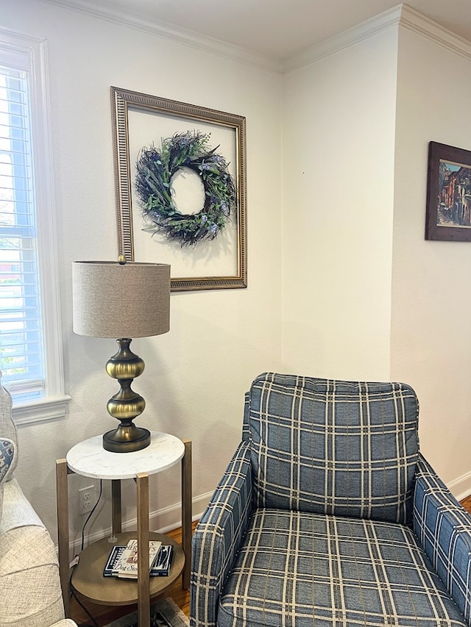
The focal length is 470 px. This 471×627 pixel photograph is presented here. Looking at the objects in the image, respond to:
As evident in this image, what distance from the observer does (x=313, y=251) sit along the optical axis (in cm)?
262

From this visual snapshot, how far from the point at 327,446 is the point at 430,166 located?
4.87 feet

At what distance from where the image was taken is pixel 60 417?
2068mm

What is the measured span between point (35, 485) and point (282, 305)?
1619 millimetres

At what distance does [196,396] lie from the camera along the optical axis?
251 centimetres

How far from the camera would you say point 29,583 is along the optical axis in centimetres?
121

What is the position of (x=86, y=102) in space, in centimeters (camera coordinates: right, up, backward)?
(-64, 91, -203)

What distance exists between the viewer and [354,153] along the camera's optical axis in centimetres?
236

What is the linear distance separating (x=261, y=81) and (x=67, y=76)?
1101 mm

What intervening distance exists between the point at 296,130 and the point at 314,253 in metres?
0.70

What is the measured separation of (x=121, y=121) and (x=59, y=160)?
339 millimetres

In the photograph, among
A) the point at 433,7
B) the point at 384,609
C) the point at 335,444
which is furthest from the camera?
the point at 433,7

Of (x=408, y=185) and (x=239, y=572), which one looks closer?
(x=239, y=572)

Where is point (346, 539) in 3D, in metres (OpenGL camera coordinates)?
(0.37, -0.75, -1.55)

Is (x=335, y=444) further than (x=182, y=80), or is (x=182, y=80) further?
(x=182, y=80)

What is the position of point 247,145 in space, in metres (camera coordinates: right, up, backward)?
(0.07, 0.92, -2.58)

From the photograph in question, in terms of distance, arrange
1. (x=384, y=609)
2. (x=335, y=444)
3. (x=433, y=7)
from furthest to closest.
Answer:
(x=433, y=7) → (x=335, y=444) → (x=384, y=609)

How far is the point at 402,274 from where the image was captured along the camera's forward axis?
2283 millimetres

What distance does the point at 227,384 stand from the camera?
2.64m

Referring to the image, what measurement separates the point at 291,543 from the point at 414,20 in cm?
226

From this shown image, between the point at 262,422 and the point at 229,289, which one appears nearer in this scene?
the point at 262,422

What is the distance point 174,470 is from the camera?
8.04ft

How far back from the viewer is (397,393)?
71.1 inches
